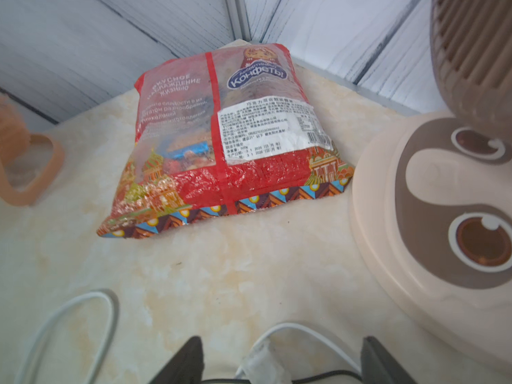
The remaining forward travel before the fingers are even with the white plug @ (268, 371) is 1 inch.
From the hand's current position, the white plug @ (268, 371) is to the left.
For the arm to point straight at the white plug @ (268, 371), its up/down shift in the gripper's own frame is 64 mm down.
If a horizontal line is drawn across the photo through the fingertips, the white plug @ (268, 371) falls below it.
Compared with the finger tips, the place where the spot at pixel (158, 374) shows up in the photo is lower.
